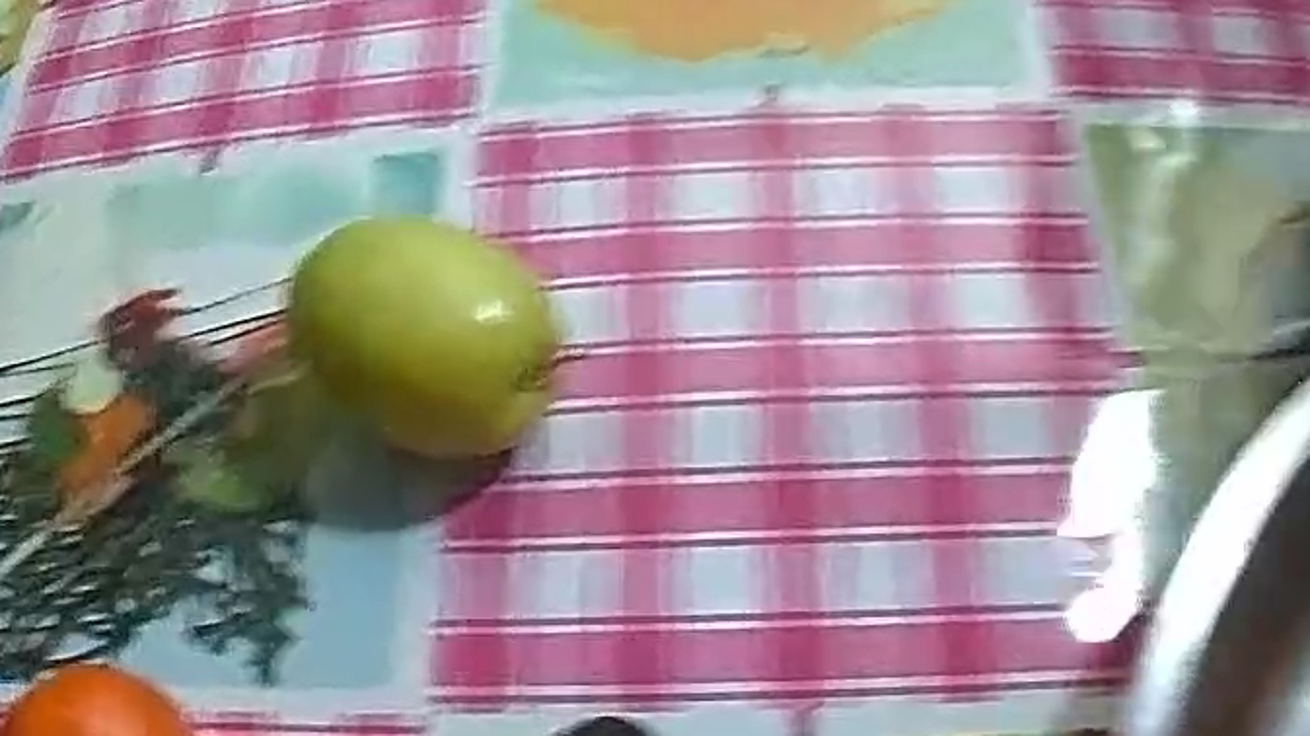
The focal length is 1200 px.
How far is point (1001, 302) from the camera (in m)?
0.210
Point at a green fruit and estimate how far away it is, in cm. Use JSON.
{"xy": [419, 326], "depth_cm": 18.1}
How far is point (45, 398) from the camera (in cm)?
22.5
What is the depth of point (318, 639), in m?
0.199
